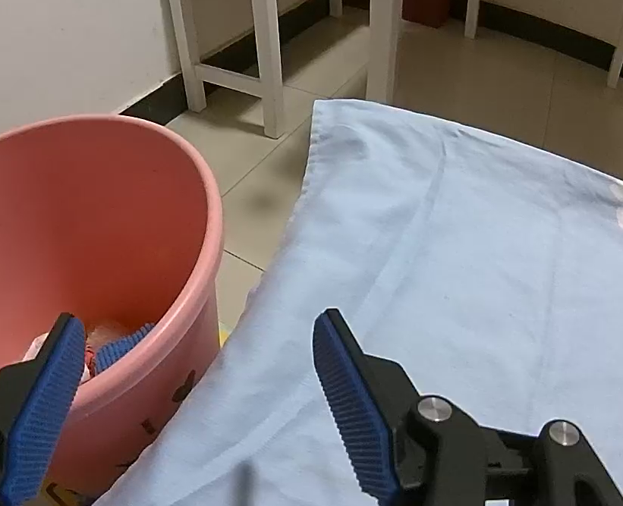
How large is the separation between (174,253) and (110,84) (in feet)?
2.752

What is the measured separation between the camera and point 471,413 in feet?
0.636

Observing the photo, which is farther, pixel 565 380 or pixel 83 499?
pixel 83 499

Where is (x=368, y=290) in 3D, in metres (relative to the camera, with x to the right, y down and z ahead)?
(0.029, 0.019, 0.232)

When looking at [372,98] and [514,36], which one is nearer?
[372,98]

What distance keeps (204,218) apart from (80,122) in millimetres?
127

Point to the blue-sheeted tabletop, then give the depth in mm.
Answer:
(548, 295), 234 mm

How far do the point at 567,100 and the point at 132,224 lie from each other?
150.2cm

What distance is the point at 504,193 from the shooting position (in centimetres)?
27.8

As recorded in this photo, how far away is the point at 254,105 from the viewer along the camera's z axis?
4.053 feet

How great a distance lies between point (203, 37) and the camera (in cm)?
117.3

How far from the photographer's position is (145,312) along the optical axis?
0.368 meters

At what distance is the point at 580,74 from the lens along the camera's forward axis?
57.42 inches

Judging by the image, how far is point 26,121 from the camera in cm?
79.1

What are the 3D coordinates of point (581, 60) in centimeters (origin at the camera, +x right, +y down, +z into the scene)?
(114.0, -70.9, 154.7)

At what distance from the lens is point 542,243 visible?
25.6cm

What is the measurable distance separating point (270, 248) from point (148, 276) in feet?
1.876
